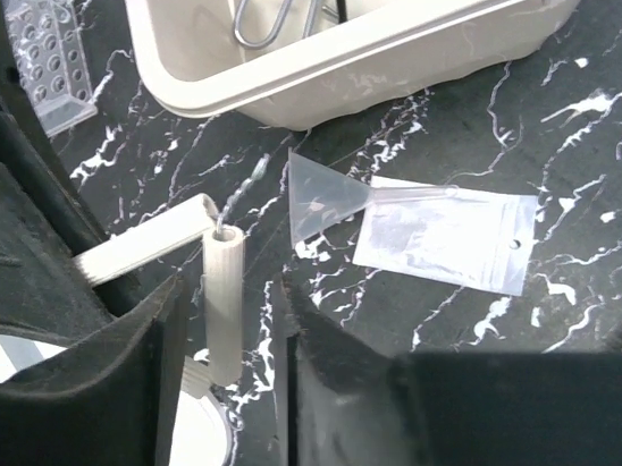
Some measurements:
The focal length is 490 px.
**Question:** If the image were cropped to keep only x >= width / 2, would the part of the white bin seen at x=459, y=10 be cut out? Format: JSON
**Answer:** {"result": "no"}

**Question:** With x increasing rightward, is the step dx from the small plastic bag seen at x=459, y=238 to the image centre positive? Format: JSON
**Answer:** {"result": "no"}

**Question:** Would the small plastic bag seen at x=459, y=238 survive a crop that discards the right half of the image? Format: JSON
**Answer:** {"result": "no"}

